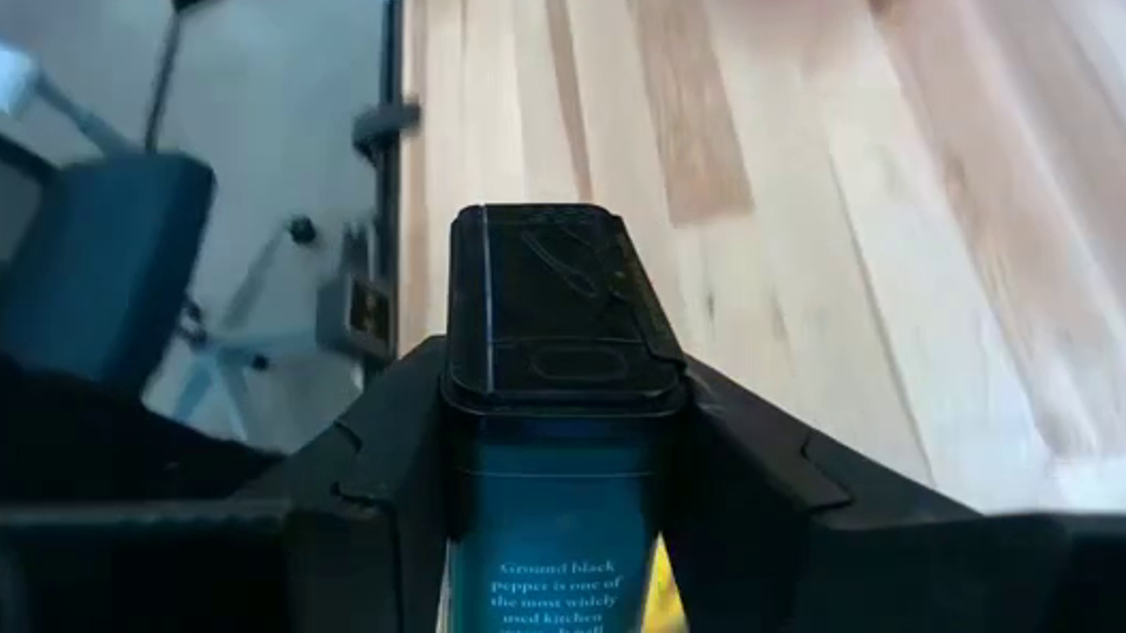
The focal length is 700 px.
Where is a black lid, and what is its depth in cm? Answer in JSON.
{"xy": [565, 351], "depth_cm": 8.8}
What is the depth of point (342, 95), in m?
1.908
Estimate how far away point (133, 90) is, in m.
2.449
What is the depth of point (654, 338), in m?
0.091
